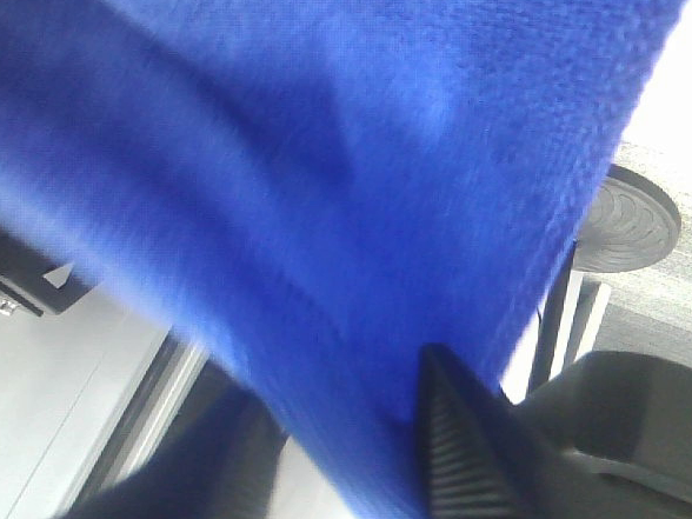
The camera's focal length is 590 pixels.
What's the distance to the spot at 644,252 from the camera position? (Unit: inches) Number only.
50.2
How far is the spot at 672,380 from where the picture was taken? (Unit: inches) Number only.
5.6
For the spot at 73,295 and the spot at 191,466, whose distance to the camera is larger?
spot at 73,295
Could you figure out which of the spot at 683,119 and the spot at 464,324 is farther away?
spot at 683,119
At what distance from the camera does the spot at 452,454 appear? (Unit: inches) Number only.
3.7
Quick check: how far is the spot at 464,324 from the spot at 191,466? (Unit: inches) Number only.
2.7
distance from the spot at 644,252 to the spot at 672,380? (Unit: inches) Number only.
49.9
